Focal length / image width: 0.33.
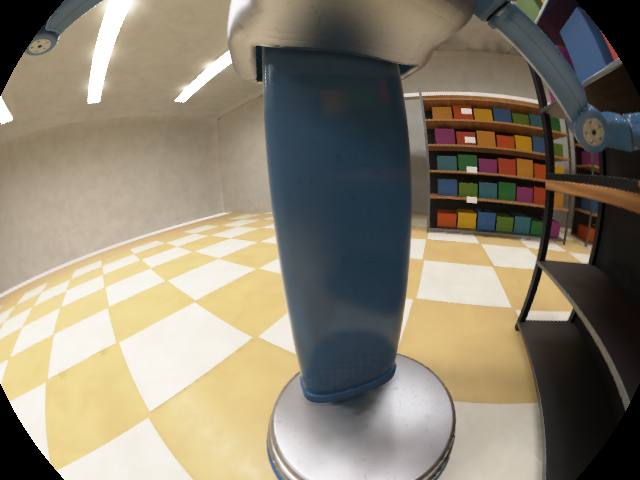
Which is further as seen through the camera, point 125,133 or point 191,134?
point 191,134

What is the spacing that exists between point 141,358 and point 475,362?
6.282 ft

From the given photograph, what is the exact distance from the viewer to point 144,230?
535.9 centimetres

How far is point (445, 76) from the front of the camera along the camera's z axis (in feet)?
10.257

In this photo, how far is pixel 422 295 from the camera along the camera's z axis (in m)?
1.432

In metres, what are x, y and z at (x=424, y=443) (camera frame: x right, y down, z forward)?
(0.248, 0.483, 0.288)

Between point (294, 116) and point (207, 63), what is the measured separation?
17.713 feet

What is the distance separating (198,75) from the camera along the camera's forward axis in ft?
11.498

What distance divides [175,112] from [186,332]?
763.0 centimetres

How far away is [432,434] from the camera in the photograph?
1.003 ft

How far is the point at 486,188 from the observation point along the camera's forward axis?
8.148 ft

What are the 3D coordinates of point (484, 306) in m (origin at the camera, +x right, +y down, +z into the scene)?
(1.177, 0.476, 1.138)

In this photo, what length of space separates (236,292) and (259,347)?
772mm

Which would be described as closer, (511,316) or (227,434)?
(227,434)

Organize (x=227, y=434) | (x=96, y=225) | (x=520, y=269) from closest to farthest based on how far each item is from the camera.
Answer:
(x=227, y=434) < (x=520, y=269) < (x=96, y=225)

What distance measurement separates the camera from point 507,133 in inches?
88.97

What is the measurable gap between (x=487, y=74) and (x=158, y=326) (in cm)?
670.9

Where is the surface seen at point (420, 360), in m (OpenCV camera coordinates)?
(0.508, 0.609, 0.863)

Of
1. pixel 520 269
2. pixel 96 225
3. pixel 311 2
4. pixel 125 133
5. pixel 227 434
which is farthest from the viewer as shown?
pixel 125 133

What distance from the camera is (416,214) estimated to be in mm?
4518

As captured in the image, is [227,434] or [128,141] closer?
[227,434]

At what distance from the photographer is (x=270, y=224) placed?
15.221ft

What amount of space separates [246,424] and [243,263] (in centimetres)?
196.9
